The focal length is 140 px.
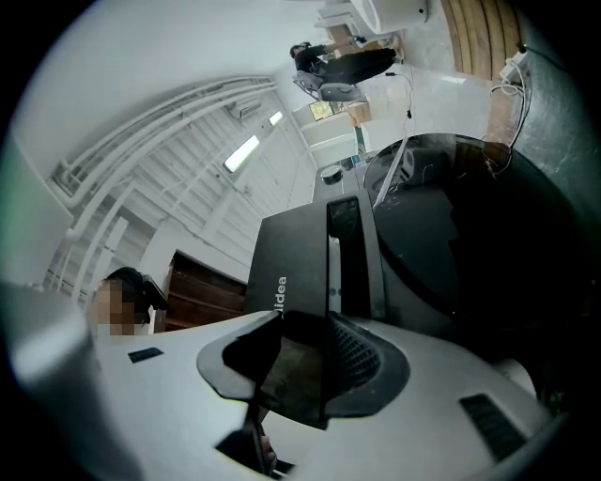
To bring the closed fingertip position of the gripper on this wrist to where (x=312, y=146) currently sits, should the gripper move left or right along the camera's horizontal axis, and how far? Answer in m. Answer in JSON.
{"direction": "right", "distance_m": 0.372}

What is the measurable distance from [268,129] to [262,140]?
2.591 ft

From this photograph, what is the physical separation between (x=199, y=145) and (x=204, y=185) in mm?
705

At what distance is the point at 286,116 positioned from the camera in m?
4.34

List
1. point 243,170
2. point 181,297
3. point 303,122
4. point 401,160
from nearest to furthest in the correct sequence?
point 401,160 < point 181,297 < point 243,170 < point 303,122

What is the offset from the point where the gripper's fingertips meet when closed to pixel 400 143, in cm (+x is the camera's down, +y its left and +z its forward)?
(-30.9, -26.1, 17.9)

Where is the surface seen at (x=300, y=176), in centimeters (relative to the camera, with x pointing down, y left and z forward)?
(-244.0, 13.1, 506.6)

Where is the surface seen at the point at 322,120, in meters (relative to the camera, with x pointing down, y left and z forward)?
(-4.597, -0.727, 4.454)

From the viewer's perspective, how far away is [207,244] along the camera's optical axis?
1.53 metres

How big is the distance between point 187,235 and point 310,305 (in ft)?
5.83

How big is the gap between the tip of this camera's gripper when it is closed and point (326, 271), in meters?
0.04

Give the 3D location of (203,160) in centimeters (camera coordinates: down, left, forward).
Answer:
(-124.6, 154.3, 174.9)

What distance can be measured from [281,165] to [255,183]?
155.1cm

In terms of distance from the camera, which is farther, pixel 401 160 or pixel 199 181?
pixel 199 181

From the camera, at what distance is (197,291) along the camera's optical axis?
1335 millimetres

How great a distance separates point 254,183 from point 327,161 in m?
4.18

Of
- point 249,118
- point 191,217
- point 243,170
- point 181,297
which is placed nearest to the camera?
point 181,297

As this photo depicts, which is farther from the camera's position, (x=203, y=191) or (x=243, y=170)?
(x=243, y=170)

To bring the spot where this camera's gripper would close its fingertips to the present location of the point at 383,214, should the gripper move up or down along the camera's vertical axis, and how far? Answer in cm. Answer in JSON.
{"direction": "up", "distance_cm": 9.8}

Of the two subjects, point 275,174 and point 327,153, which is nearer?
point 275,174

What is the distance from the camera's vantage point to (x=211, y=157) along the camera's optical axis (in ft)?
6.20

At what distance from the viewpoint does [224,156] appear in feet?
7.01

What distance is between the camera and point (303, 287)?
0.11 metres

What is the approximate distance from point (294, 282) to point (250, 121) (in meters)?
4.17

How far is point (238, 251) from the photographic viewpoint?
7.299 feet

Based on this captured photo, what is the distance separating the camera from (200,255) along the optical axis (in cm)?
143.6

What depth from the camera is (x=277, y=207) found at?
3.51 metres
